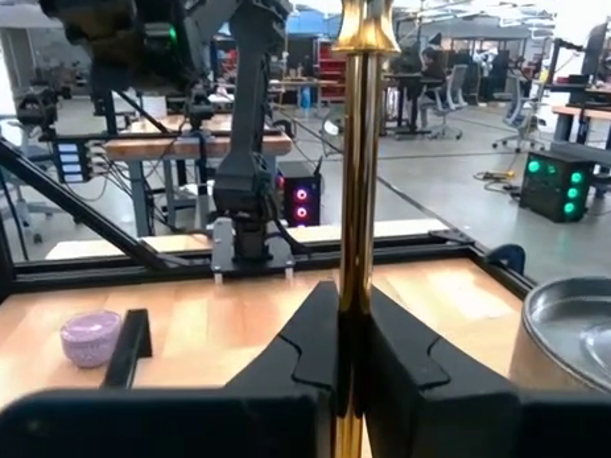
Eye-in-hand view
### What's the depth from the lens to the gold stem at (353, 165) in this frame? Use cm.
Seen from the camera, the gold stem at (353, 165) lies at a depth of 8.4 centimeters.

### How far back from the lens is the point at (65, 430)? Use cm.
The camera is separated from the point at (65, 430) by 3.4 centimeters.

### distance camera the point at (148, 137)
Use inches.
The z-distance from the camera to the point at (148, 137) is 73.9 inches.

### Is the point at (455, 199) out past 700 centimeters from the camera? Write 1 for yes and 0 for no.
0

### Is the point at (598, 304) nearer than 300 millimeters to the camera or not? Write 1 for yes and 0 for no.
1

